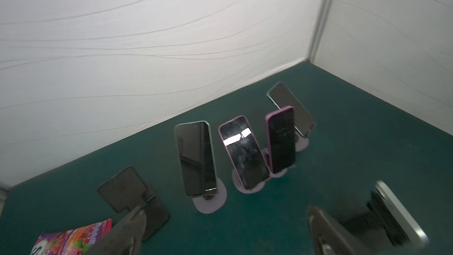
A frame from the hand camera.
Could you tell me how far to the left or right the black folding phone stand near <125, 192> is from the fingers? Round it. Answer: Left 20 centimetres.
Compared with the jaws, is the round grey stand near <206, 206> on the left or the right? Answer: Left.
Quick one: depth of the black folding phone stand near <125, 192>? Round it. Answer: Approx. 34 centimetres.
